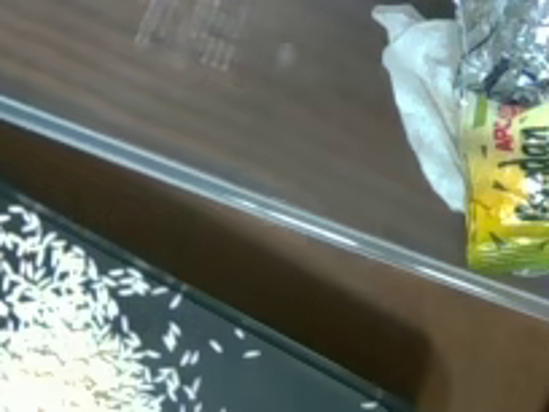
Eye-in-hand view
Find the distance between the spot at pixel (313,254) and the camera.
About 35.7 cm.
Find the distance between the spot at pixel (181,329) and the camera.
About 35.3 cm.
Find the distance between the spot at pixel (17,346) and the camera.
About 35.4 cm.
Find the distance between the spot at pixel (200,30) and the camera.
About 36.1 cm.
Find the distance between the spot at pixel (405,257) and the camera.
About 28.6 cm.
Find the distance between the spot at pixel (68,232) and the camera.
About 35.6 cm.
